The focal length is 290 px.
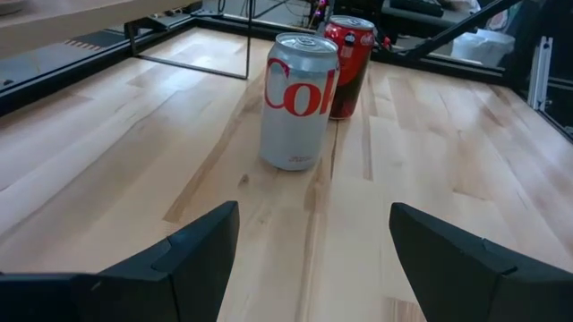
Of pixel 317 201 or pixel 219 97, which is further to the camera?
pixel 219 97

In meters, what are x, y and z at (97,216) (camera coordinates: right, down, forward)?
(-0.154, 0.042, 0.231)

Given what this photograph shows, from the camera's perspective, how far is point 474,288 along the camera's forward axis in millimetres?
64

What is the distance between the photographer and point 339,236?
24.7 centimetres

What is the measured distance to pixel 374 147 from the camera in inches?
14.44

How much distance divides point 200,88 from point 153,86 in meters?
0.07

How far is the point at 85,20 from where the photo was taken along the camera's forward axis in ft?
0.52

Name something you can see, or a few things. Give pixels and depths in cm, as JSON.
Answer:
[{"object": "silver can", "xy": [298, 101], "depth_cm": 25.0}]

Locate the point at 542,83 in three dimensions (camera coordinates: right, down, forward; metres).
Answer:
(0.495, -0.157, 0.560)

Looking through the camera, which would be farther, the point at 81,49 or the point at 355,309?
the point at 81,49

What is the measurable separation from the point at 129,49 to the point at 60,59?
4.26 inches

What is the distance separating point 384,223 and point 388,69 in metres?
0.46

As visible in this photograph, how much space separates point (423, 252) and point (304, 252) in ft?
0.51

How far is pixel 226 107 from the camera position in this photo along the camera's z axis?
39.6 centimetres

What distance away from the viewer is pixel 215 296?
82mm

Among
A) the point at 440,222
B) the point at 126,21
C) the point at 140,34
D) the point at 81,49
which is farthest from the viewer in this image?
the point at 140,34

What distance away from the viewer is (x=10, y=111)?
0.32 metres

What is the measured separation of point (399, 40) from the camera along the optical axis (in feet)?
3.05
